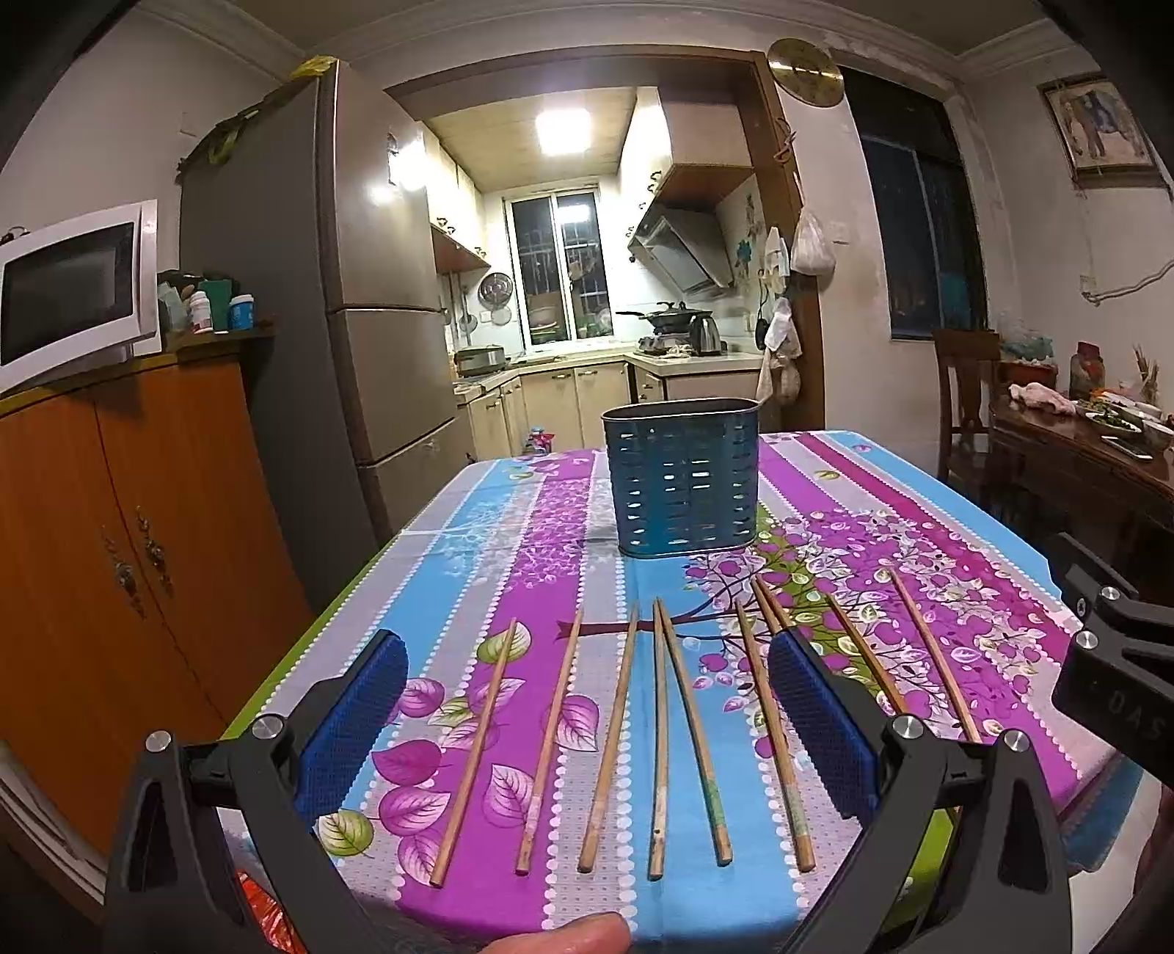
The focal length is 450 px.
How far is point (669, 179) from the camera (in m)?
1.629
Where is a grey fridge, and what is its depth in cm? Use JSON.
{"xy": [353, 294], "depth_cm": 80.8}
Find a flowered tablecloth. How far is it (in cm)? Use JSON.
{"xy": [507, 529], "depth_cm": 55.6}
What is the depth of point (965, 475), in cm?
142.1
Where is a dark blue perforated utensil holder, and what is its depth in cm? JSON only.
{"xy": [683, 478], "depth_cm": 41.4}
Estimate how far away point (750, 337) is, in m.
2.080
